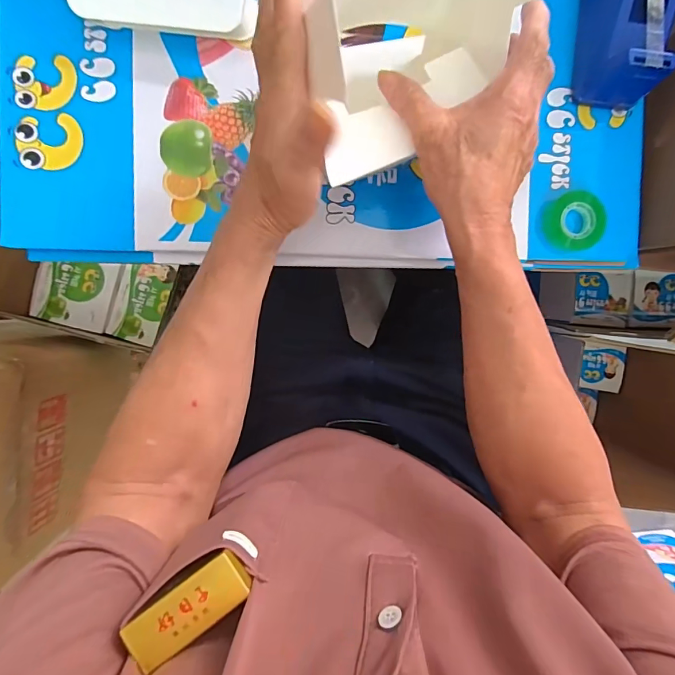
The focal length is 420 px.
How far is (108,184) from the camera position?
14.79 inches

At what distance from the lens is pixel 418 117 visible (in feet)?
0.90

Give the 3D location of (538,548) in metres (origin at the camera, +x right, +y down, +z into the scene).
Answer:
(0.138, 0.142, 0.283)

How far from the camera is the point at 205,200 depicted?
0.38 meters

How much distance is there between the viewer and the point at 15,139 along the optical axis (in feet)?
1.22

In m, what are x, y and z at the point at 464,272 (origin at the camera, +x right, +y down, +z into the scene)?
(0.093, -0.048, 0.289)

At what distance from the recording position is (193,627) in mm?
201

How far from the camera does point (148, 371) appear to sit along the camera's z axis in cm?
30.7

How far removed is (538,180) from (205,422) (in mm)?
365

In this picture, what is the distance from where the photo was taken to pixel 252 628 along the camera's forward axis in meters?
0.19

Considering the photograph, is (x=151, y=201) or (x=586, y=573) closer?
(x=586, y=573)

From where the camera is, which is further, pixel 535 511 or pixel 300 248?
pixel 300 248

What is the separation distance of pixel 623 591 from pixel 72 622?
0.28 meters

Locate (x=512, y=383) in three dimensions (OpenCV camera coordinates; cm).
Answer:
(12.5, 3.1, 28.8)

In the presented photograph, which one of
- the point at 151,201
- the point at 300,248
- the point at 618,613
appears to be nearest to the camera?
the point at 618,613

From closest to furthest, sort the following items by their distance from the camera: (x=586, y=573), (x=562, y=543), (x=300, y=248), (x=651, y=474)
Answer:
(x=586, y=573) → (x=562, y=543) → (x=300, y=248) → (x=651, y=474)

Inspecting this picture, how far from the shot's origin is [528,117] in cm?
26.0

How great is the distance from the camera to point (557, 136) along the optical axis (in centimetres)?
37.5

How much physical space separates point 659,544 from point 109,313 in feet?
4.37

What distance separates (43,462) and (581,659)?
1.980 ft

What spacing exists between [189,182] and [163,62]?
0.344 feet

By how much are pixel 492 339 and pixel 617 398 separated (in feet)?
2.63

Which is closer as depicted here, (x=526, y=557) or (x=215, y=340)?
(x=526, y=557)
